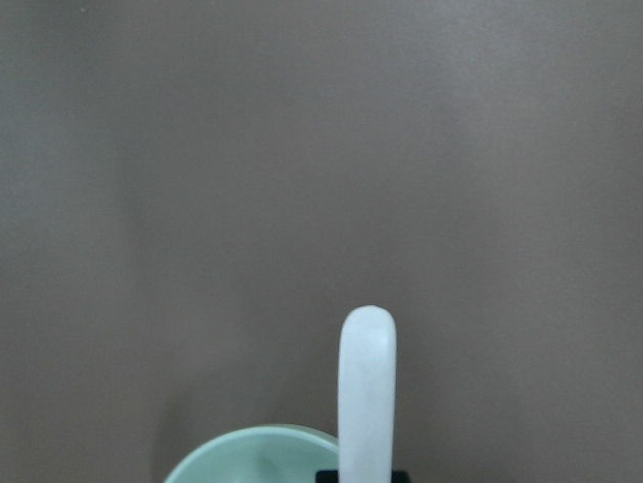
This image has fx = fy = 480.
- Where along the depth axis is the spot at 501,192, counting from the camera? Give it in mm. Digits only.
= 263
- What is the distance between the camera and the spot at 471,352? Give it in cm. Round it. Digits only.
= 26
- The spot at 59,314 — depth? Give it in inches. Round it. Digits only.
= 12
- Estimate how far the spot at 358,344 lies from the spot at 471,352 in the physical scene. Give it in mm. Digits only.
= 137
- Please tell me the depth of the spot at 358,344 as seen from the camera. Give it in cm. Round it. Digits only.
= 14
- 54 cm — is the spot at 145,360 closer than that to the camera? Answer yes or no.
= yes
